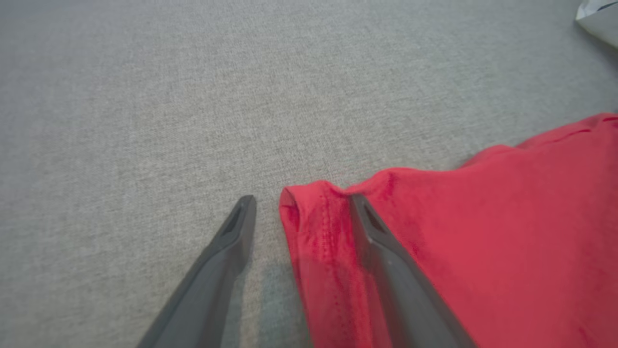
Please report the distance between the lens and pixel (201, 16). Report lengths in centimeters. 17.1cm.
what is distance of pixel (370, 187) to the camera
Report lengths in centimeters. 10.2cm.
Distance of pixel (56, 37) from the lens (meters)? 0.159m.
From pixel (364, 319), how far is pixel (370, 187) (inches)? 1.9in.
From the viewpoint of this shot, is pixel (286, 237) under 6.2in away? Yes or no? Yes.
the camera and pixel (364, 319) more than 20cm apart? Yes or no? No.
